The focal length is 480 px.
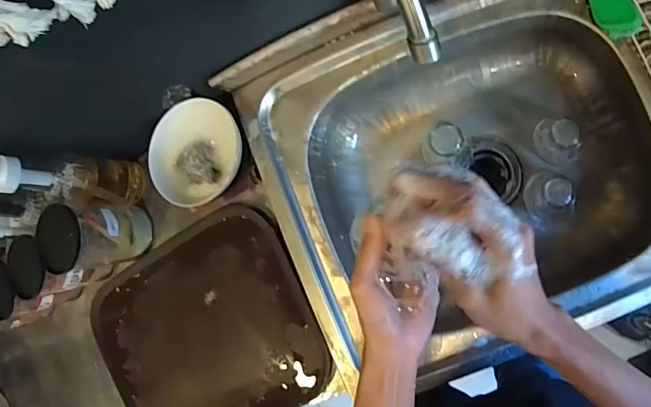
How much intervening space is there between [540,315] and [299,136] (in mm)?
432

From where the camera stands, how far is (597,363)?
30.2cm

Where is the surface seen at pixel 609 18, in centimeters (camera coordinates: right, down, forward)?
(34.7, -25.3, 50.0)

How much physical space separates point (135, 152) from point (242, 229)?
22.2 cm

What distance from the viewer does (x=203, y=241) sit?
707 mm

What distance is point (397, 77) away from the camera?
2.269 ft

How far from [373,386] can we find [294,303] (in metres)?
0.284

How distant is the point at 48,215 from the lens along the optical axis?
584 mm

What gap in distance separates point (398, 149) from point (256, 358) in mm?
383

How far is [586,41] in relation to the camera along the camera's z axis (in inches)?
23.58

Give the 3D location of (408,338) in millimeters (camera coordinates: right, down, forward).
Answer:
(69, 115, 390)

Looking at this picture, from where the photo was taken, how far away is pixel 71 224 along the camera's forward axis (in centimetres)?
56.8

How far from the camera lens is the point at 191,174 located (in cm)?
66.5

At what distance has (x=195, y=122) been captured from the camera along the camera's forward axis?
2.205ft

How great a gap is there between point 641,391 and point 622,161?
0.439 m

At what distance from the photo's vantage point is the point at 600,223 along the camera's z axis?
64.5cm

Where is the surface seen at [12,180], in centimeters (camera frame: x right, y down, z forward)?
(-38.9, -4.2, 49.5)
